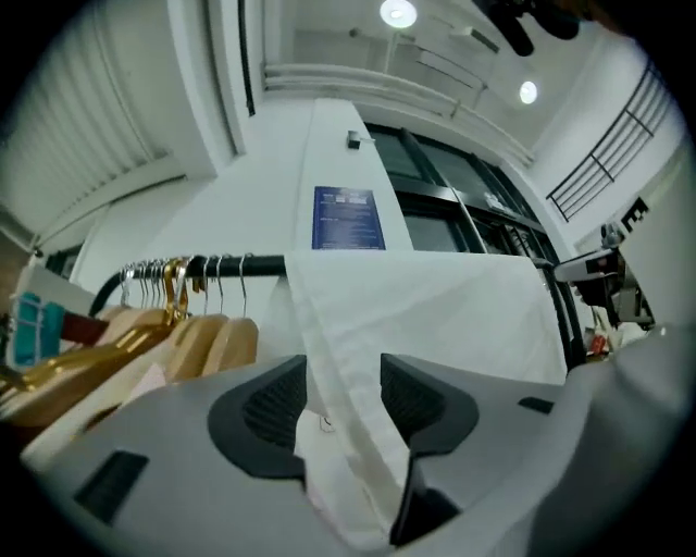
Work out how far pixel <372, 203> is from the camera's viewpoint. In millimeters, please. 774mm.
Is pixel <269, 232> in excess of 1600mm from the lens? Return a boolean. False
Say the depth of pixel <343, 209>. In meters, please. 0.726m.
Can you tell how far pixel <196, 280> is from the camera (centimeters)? 15.6cm.
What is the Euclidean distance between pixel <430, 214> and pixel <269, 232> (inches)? 58.3in.
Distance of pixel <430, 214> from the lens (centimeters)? 146.7cm.
